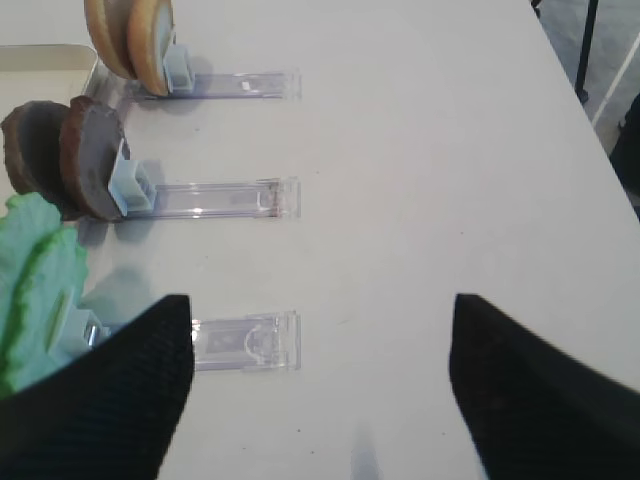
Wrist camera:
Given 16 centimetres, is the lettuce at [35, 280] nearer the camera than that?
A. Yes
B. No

B. No

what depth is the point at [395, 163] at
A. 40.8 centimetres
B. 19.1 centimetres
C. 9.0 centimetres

A. 40.8 centimetres

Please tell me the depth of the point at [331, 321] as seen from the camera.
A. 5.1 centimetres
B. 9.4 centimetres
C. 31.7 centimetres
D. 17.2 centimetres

C. 31.7 centimetres

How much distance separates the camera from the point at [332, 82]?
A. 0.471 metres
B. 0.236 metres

A. 0.471 metres

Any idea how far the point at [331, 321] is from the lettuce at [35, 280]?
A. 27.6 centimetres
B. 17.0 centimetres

B. 17.0 centimetres

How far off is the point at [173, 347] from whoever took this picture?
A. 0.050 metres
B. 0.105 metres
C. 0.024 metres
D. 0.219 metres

B. 0.105 metres

